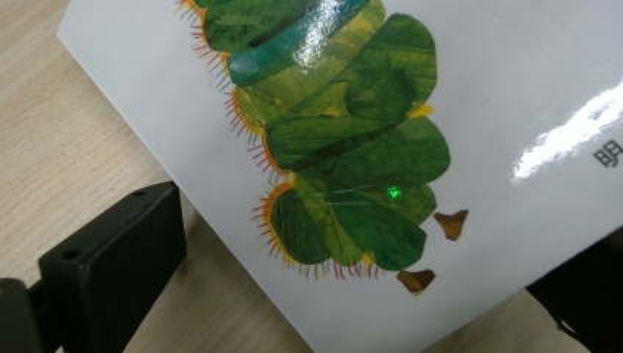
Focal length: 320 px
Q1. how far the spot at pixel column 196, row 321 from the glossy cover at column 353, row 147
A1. approx 7.1 cm

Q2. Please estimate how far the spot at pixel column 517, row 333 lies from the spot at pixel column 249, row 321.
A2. It's about 8.2 cm.

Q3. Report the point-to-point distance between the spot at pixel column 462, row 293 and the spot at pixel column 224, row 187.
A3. That's roughly 5.5 cm.

